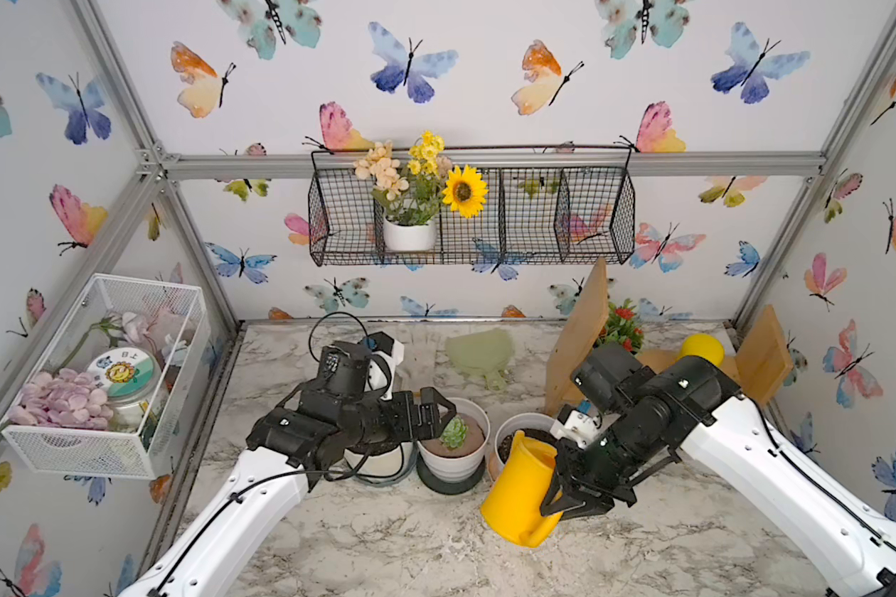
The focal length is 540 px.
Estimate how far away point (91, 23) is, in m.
0.768
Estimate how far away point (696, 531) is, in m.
0.922
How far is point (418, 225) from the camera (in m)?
0.912
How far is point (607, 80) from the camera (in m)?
0.866
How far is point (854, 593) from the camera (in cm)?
42.8
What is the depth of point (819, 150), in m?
0.942
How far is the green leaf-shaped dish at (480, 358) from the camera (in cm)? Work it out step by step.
Real size ≈ 13.2 cm
Endpoints: (451, 358), (510, 358)
Size in the image = 510 − 451 = 59 px
Depth = focal length × real size ÷ size in the image = 540 × 13.2 ÷ 59 = 120.8 cm
